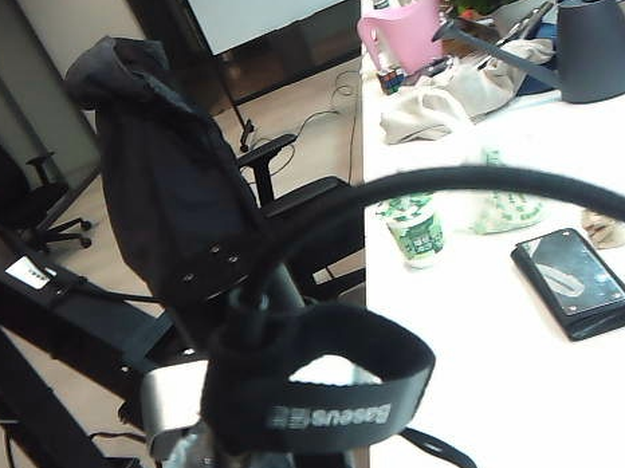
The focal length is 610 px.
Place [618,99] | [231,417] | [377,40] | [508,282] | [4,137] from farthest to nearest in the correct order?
[4,137] → [377,40] → [618,99] → [508,282] → [231,417]

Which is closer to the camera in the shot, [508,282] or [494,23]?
[508,282]

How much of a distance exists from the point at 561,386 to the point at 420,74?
1065mm

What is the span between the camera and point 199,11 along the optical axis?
4505 millimetres

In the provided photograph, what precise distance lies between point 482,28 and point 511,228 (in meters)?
0.817

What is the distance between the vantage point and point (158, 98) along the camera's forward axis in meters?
1.490

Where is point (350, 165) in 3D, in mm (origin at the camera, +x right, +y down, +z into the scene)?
(212, -379, 3361)

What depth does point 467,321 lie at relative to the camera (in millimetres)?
747

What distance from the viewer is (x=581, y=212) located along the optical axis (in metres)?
0.800

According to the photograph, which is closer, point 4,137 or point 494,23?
point 494,23

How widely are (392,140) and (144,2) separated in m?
4.267

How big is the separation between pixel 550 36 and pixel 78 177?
4.618 m

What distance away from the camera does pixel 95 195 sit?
5.023 metres

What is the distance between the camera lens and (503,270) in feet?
2.638

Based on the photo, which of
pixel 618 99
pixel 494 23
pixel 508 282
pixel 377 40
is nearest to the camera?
pixel 508 282

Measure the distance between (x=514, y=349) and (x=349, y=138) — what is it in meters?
3.165

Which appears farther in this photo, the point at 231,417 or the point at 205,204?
the point at 205,204

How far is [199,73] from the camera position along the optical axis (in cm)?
515.5

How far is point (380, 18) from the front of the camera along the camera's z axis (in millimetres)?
1594

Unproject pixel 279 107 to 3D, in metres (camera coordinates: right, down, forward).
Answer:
(-0.274, -1.053, 5.027)

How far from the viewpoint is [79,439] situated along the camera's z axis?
1.643ft

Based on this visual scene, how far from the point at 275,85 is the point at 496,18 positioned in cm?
387.0

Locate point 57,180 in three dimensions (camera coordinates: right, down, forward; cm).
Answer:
(-205.3, -43.1, 482.9)
